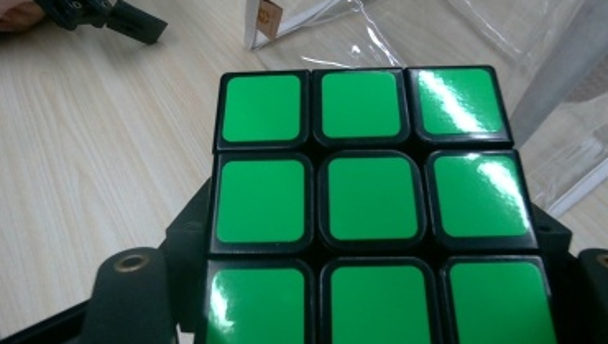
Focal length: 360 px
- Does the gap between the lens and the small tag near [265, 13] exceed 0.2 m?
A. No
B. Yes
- B
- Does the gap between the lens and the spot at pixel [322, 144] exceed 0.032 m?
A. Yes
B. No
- A
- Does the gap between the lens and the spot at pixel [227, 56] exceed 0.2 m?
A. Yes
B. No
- A
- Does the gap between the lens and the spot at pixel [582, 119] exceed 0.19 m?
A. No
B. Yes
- B
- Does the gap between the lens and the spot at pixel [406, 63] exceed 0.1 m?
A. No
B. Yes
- B
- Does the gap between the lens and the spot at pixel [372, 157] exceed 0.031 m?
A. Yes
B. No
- A
